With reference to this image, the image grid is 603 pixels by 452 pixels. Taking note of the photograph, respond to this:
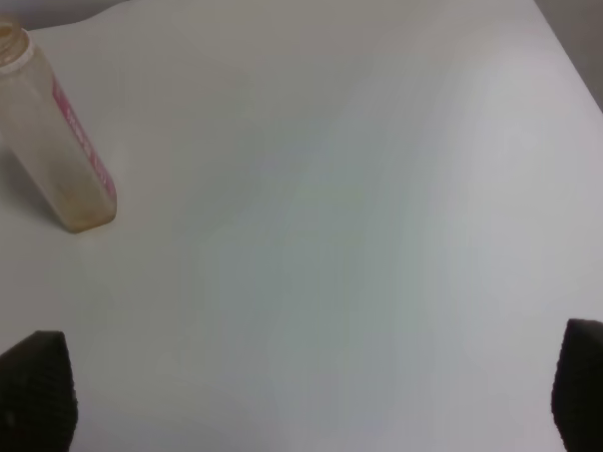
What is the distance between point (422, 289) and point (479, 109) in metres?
0.180

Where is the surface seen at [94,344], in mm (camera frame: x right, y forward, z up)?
(-129, 380, -74)

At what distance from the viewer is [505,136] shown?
0.470 meters

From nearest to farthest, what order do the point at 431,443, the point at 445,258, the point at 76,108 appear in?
the point at 431,443 → the point at 445,258 → the point at 76,108

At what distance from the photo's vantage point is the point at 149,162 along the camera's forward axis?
1.563 feet

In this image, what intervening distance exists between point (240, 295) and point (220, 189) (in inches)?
3.79

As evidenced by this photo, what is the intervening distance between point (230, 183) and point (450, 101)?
19.3cm

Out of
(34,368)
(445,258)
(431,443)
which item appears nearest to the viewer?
(34,368)

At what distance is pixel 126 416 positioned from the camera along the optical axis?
1.146ft

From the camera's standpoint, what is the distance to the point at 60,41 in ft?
1.915

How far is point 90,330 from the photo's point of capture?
1.266ft

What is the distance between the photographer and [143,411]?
0.351 meters

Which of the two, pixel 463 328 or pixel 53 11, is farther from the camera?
pixel 53 11

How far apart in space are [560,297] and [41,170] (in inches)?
13.10

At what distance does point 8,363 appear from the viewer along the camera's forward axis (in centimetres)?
10.1

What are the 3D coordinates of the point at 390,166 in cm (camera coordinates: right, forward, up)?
(6.7, 45.9, 4.5)

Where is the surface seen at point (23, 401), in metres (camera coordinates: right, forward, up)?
(-0.045, 0.099, -0.028)

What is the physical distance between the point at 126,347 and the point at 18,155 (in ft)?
0.440

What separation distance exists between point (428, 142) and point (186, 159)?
7.44 inches

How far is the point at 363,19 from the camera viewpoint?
57.7cm

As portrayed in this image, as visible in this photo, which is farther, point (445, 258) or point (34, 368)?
point (445, 258)

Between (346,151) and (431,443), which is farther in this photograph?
(346,151)

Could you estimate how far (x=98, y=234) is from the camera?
1.423 ft
